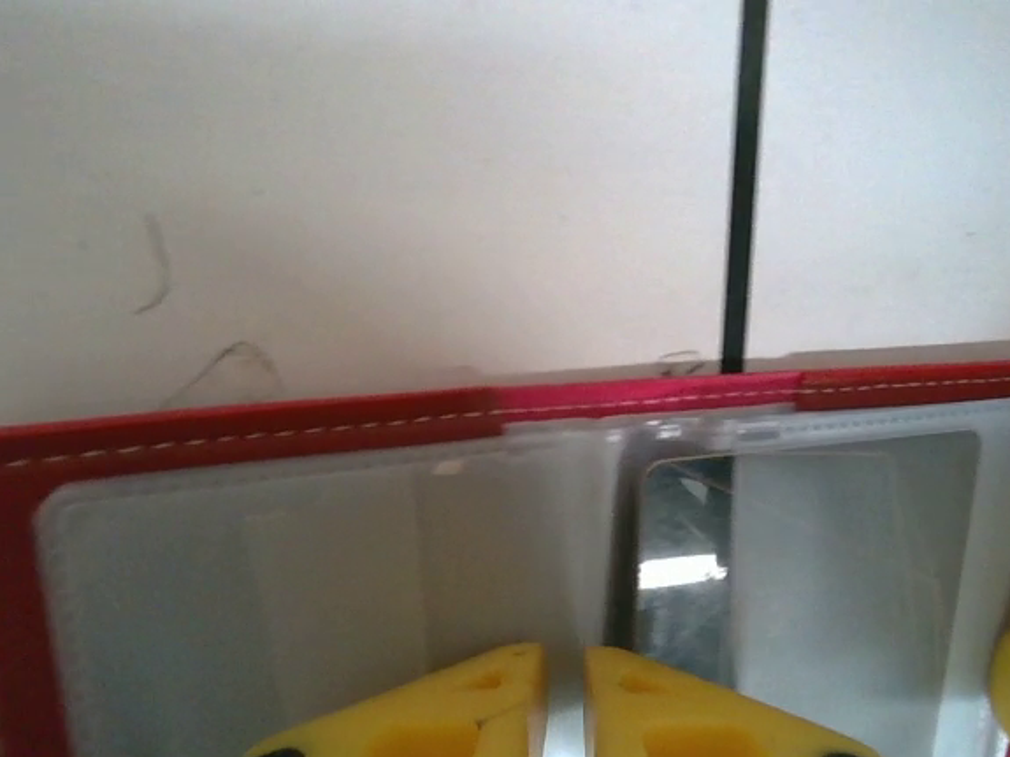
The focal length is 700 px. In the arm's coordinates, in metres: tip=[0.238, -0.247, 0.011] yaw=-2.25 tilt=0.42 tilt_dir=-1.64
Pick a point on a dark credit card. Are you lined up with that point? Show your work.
Dark credit card: pixel (678, 562)
Spot straight below the gripper: (552, 664)
Offset right in the image: about 0.019 m
Offset up in the image: about 0.014 m
Image right, in the arm's axes = (cos(yaw), sin(yaw)) = (cos(-2.25), sin(-2.25)) = (-0.628, -0.778)
Image up, in the arm's axes = (-sin(yaw), cos(yaw)) = (0.778, -0.628)
Move = offset right * image right + offset up * image up = 0.019 * (-0.628, -0.778) + 0.014 * (0.778, -0.628) = (-0.001, -0.024) m
Goal = tip + move = (0.238, -0.247) + (-0.001, -0.024) = (0.237, -0.271) m
Distance to move = sqrt((-0.001)^2 + (-0.024)^2) = 0.024 m
Lined up (within 0.02 m)? 0.024 >= 0.02, so no
